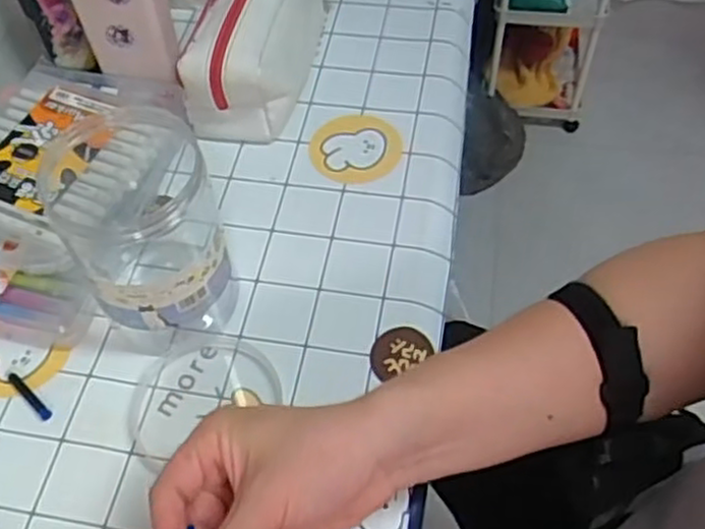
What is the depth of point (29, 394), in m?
0.516
